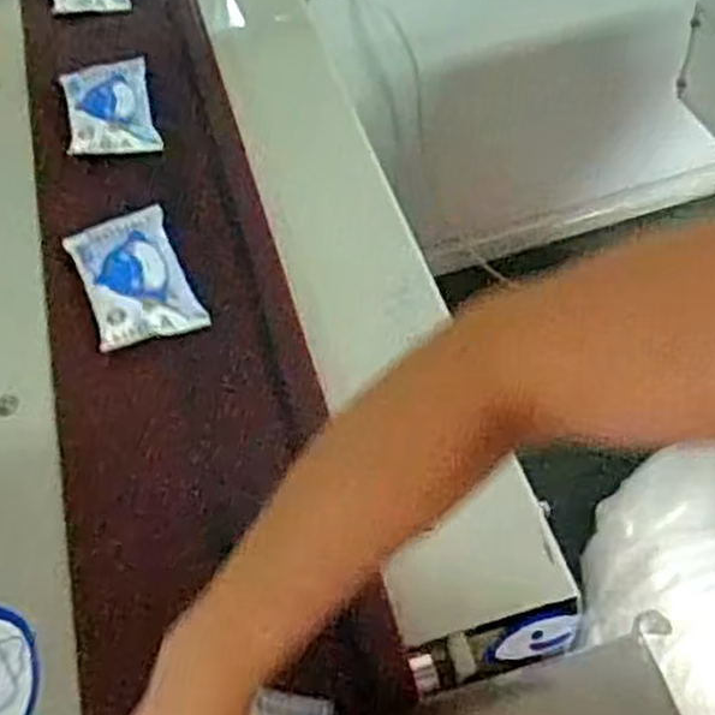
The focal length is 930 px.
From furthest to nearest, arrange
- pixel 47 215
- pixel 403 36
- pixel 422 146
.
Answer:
pixel 422 146
pixel 403 36
pixel 47 215

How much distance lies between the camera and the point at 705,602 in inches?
33.55

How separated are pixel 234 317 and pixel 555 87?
3.597 feet

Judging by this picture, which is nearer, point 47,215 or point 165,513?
point 165,513

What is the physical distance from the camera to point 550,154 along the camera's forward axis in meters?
1.757

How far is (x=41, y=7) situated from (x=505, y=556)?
2.471 feet

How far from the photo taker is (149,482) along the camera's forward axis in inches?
27.13

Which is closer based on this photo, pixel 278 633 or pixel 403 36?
pixel 278 633

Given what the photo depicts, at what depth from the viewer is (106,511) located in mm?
676

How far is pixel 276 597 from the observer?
1.450 ft

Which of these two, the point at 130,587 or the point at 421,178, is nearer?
the point at 130,587

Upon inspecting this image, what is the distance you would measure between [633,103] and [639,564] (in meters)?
1.097

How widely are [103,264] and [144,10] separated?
38.0 centimetres

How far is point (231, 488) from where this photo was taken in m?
0.698

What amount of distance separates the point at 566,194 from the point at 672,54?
32.3 cm

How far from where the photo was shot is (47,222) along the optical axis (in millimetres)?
811

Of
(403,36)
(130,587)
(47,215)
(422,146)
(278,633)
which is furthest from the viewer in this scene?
(422,146)

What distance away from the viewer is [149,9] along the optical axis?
99.9 centimetres

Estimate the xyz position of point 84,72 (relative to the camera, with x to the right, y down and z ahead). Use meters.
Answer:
(-0.273, -0.286, 0.926)

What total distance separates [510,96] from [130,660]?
1.265m

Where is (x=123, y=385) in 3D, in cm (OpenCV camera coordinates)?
(-17.7, 2.1, 71.2)

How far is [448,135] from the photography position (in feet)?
5.360

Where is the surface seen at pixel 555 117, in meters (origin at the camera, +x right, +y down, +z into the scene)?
(0.367, -0.445, 1.696)
